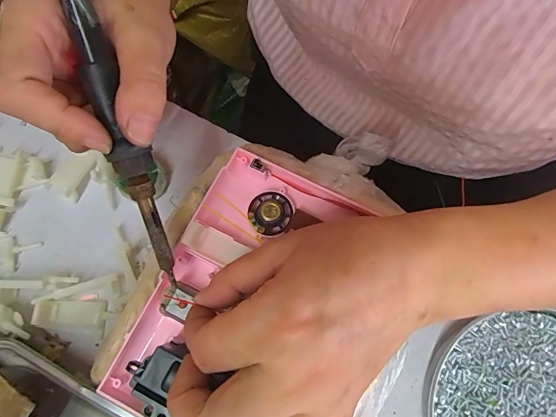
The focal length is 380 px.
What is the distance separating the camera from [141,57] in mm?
178

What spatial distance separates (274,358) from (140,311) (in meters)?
0.105

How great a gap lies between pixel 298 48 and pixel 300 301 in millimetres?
261

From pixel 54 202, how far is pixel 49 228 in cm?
2.0

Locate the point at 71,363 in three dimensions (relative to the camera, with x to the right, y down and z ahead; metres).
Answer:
(-0.134, 0.101, 0.246)

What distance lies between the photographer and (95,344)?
0.251 m

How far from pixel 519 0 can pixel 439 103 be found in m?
0.070

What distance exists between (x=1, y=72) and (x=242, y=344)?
0.473ft

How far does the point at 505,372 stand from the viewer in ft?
0.773

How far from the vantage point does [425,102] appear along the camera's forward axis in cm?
23.9

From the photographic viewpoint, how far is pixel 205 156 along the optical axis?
28.6 centimetres

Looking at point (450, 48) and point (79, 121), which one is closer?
point (79, 121)

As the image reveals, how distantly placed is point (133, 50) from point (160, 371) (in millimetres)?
156

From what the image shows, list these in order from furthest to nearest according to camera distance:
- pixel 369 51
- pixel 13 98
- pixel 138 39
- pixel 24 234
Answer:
1. pixel 24 234
2. pixel 369 51
3. pixel 138 39
4. pixel 13 98

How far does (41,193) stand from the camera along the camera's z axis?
280mm

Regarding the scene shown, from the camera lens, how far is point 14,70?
0.496 ft

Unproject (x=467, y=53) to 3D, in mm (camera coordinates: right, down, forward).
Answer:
(98, -80, 196)

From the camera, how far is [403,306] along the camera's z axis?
0.169 m

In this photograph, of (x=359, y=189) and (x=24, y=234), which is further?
(x=24, y=234)

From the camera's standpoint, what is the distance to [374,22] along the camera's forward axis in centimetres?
21.4

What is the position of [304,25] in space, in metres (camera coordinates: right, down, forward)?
(0.018, -0.125, 0.258)

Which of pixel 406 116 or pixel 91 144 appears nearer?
pixel 91 144

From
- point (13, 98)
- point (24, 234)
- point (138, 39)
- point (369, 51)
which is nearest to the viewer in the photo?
point (13, 98)
